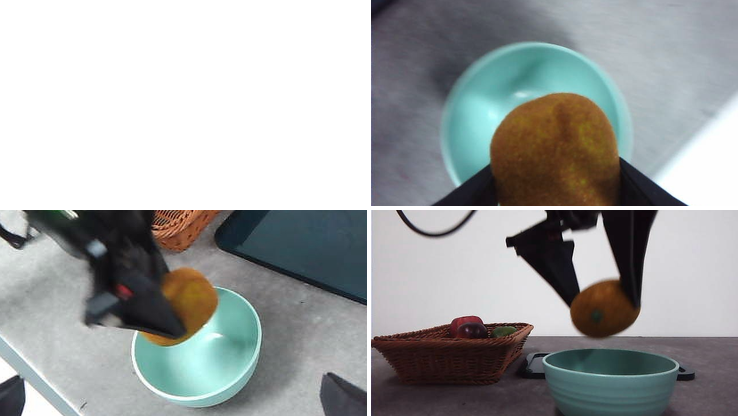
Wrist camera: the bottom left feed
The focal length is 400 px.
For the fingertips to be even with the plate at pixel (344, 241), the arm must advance 0.331 metres.
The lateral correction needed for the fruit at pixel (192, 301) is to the right.
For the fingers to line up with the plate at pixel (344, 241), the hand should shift 0.189 metres to the right.
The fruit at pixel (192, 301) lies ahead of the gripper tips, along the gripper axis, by 0.184 metres.
